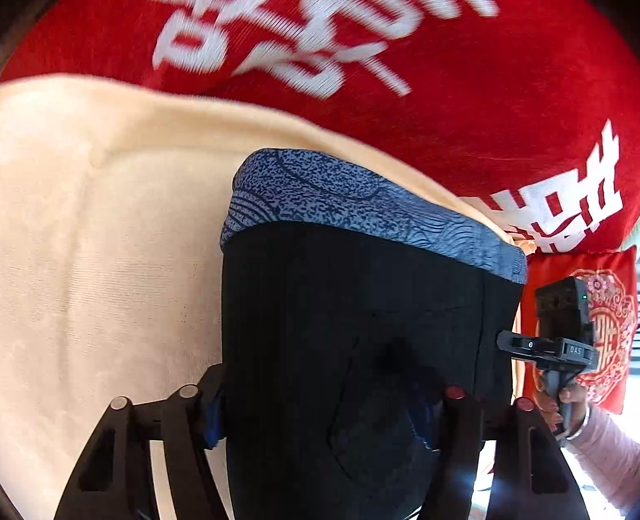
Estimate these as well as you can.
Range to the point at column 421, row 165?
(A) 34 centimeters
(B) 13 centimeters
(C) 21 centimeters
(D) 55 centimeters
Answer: C
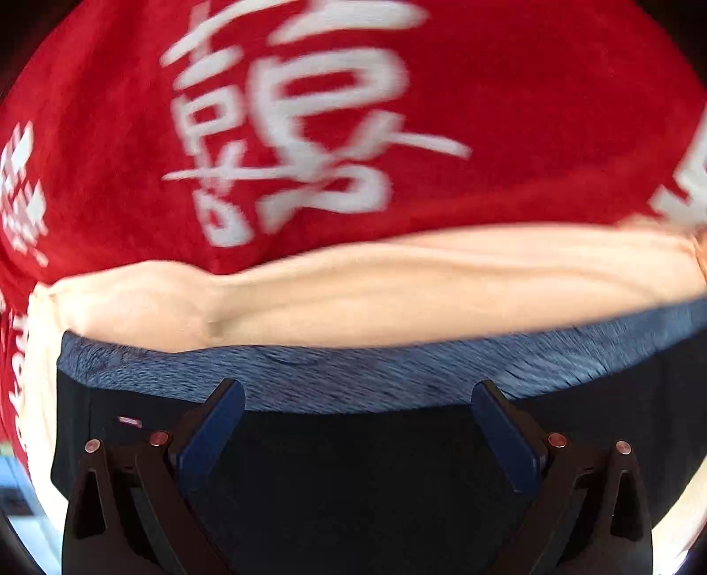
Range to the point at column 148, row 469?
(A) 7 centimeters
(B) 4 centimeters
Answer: B
